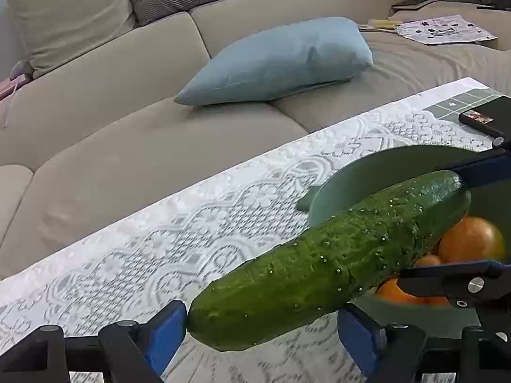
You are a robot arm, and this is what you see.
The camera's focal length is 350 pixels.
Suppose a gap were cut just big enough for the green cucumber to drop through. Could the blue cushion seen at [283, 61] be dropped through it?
no
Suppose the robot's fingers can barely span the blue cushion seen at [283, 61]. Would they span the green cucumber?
yes
